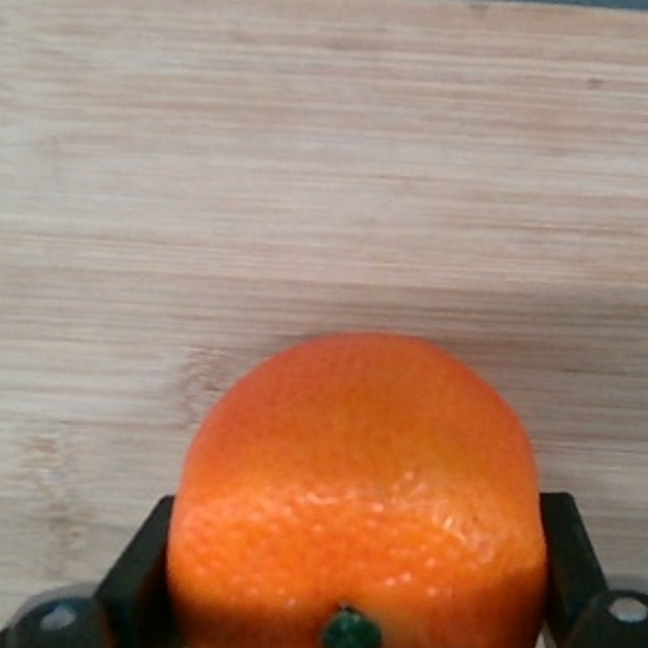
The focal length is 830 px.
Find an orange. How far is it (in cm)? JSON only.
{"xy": [360, 549], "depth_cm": 11.8}
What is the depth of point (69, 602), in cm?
11.6
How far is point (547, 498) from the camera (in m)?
0.15
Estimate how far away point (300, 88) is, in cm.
16.3
